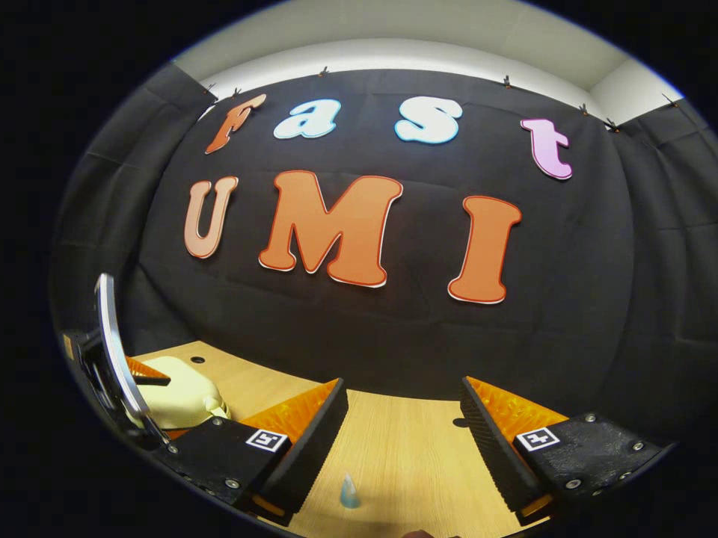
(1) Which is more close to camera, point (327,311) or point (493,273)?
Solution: Point (493,273)
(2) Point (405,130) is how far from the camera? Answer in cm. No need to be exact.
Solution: Around 59 cm
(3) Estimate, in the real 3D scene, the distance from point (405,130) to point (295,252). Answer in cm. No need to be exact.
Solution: Around 50 cm
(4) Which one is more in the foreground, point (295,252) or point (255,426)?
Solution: Point (255,426)
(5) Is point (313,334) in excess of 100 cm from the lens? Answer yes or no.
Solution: No
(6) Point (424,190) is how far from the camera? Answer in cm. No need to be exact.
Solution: Around 57 cm
